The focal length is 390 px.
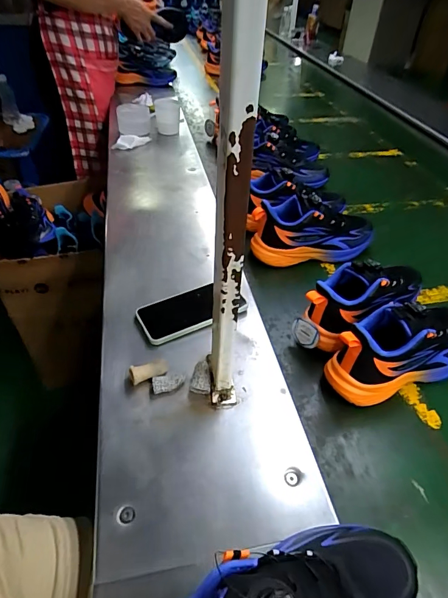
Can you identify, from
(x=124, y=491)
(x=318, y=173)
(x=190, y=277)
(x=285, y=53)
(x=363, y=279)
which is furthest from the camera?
(x=285, y=53)

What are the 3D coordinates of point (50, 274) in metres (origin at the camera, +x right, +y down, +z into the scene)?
(-0.429, -0.061, 0.952)

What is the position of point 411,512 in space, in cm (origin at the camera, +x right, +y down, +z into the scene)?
(20.2, 23.0, 41.5)

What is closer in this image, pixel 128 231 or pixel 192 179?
pixel 128 231

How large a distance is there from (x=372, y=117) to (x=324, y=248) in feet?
2.86

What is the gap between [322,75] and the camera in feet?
5.78

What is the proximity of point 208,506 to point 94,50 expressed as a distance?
1.32m

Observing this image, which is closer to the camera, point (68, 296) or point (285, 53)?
point (68, 296)

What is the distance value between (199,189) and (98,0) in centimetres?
75.1

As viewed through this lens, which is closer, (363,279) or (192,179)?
(363,279)

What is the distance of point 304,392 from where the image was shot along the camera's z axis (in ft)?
1.71

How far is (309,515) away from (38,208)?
1.10 metres

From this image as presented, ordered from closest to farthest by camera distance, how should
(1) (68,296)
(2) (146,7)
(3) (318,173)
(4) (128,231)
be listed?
(4) (128,231)
(3) (318,173)
(1) (68,296)
(2) (146,7)

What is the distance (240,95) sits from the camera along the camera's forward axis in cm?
25.2

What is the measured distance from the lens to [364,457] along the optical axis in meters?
0.46

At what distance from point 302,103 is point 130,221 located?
42.84 inches

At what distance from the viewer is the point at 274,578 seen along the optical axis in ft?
0.86

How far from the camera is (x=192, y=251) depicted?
2.364 ft

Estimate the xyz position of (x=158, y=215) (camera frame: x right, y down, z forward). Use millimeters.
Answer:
(-137, -174, 806)

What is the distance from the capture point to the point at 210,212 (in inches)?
31.99

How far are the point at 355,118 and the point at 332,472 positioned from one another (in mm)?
1260

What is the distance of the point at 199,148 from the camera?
112.6cm

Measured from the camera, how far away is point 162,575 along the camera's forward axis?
35.0 centimetres
